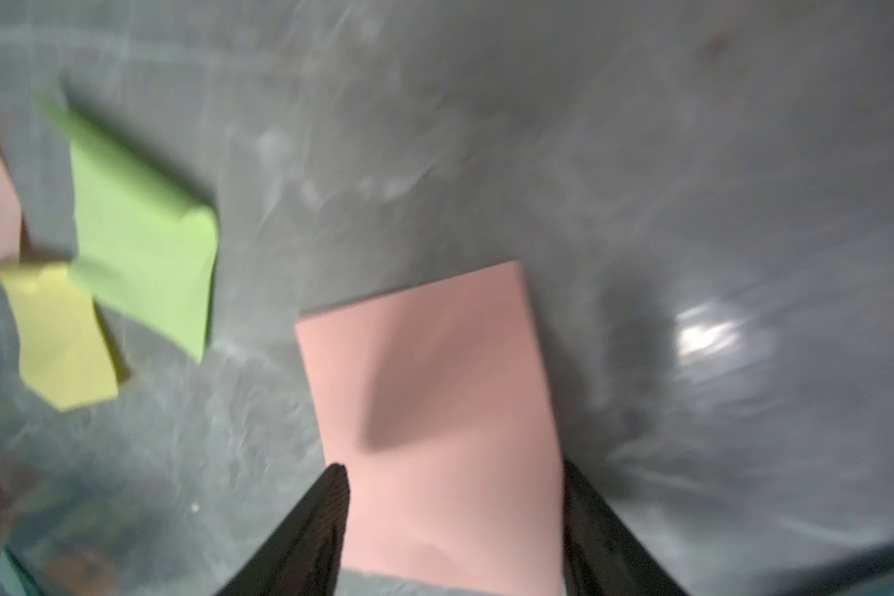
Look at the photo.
How far ahead along the tool axis is the green page seen at (147, 234) from the TCP? A rough figure will do. Say it as you would aloud.
Six centimetres
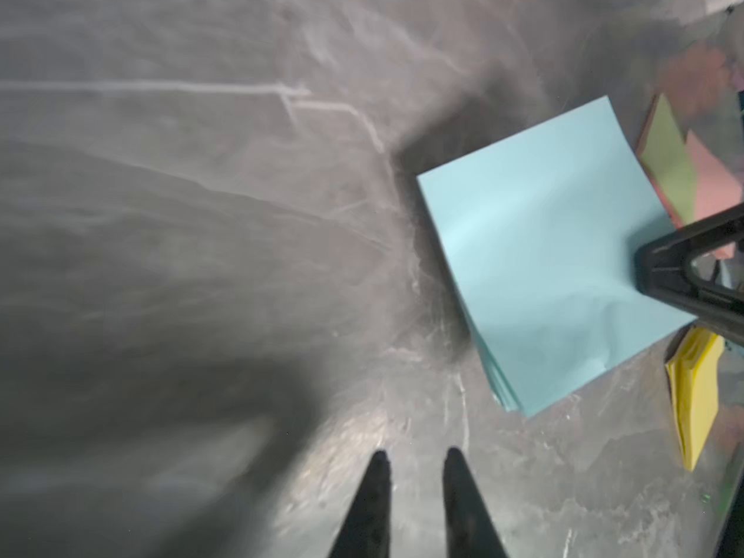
How far ahead along the tool axis is the blue page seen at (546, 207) from the TCP? A rough figure will do. Say it as you would aloud.
Seven centimetres
